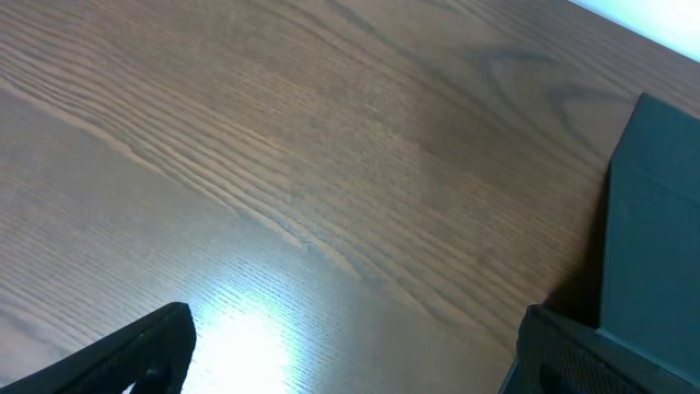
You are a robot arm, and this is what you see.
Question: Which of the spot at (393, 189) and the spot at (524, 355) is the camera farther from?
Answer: spot at (393, 189)

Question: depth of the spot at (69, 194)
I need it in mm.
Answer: 354

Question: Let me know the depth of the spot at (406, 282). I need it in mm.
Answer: 344

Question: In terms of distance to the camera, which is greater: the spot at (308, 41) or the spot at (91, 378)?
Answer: spot at (308, 41)

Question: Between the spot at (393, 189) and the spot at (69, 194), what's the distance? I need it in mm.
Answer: 326

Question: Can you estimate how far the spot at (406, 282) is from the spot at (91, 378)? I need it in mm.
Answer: 304

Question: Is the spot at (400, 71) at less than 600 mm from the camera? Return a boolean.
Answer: True

